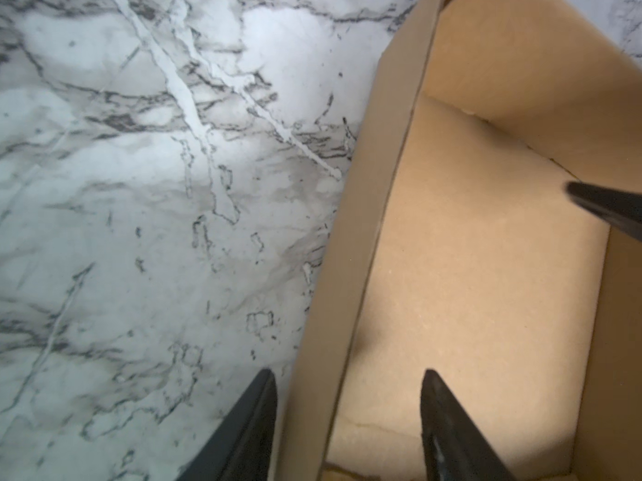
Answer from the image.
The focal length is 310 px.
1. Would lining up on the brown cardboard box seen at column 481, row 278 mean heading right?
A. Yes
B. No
A. Yes
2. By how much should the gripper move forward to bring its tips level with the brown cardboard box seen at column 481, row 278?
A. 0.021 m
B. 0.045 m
B. 0.045 m
